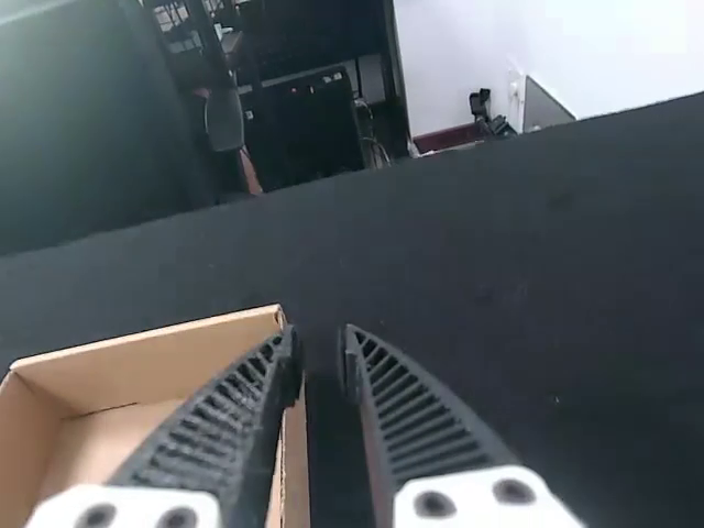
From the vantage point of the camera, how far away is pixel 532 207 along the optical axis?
34.2 centimetres

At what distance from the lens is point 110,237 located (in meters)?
0.435

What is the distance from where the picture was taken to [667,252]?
0.287 metres

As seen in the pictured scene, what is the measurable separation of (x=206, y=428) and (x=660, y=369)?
8.97 inches

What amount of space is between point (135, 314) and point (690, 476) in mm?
330

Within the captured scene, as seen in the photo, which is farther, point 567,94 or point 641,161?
point 567,94

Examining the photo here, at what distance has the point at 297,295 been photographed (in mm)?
331

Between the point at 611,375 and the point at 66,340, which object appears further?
the point at 66,340

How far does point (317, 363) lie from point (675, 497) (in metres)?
0.176

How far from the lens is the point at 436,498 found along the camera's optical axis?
79 mm

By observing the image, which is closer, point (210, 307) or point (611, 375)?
point (611, 375)

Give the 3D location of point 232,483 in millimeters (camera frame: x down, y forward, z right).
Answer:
(37, 83, -19)

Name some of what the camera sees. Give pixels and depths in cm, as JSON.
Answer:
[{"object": "box", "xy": [133, 363], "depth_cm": 27.2}]

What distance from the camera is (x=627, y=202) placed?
1.063ft

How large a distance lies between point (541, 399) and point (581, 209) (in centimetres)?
14.7

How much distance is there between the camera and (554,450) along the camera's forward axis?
223mm

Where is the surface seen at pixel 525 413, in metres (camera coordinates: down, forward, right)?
(0.073, 0.238, 0.085)

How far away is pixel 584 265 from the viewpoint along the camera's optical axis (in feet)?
0.967
